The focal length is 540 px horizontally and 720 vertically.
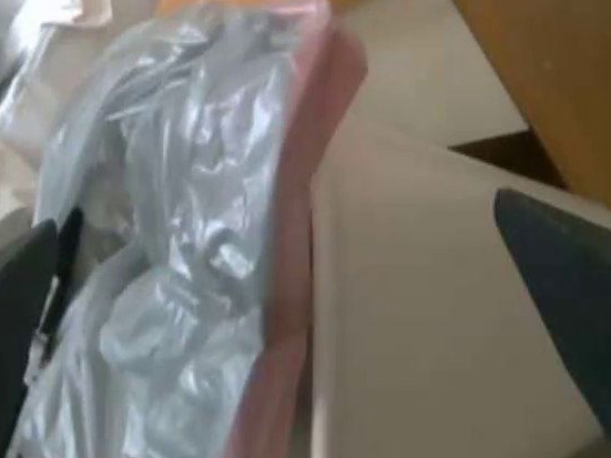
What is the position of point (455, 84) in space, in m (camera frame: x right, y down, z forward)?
(0.107, -0.079, 0.405)

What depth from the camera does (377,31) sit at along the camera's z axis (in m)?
0.387

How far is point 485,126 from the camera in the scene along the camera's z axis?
0.430m

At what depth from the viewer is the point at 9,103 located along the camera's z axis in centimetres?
58.1

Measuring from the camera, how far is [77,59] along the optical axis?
62.8 cm

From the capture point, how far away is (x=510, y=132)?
427mm

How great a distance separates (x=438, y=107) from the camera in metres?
0.428

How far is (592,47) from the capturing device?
48.2cm

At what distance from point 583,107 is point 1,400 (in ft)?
1.529

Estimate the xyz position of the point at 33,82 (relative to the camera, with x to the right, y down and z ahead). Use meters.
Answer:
(-0.320, -0.129, 0.597)

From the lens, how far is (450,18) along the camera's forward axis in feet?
1.180

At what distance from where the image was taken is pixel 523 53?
0.390 meters

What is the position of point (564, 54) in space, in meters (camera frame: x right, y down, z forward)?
(0.199, -0.102, 0.439)
